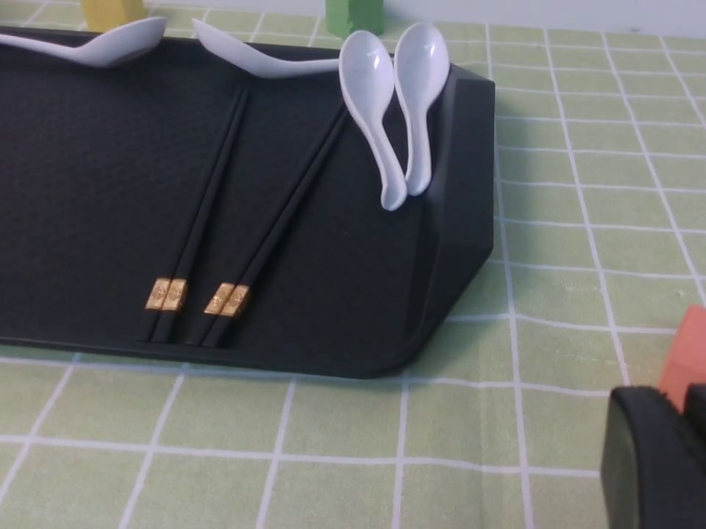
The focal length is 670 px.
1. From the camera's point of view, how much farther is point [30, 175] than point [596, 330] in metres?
0.096 meters
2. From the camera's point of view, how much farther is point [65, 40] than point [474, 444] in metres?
0.258 meters
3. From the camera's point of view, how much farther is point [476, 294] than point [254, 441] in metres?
0.058 meters
